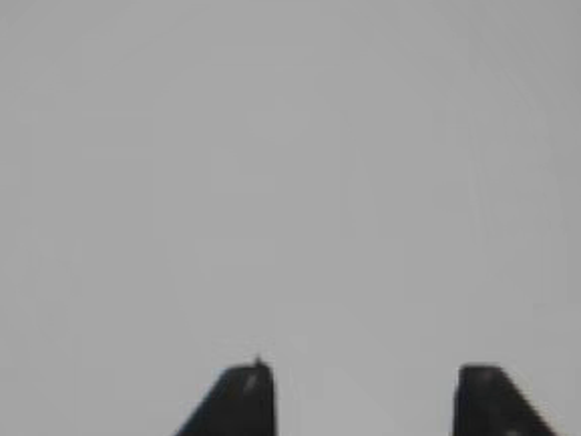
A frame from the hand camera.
* **depth of the spot at pixel (274, 270):** 428 mm
* **distance camera to the spot at pixel (288, 332):** 408 mm
* **the spot at pixel (97, 344) camera distance:** 415 mm
* **range to the spot at pixel (131, 167):** 476 mm
* **the spot at pixel (364, 75) distance from lens:** 498 mm
* **depth to the spot at pixel (143, 7):** 552 mm
* **real distance the spot at pixel (131, 167) to the spot at pixel (567, 304):** 212 mm
* **distance between the spot at pixel (274, 270) and the spot at pixel (143, 7):** 201 mm
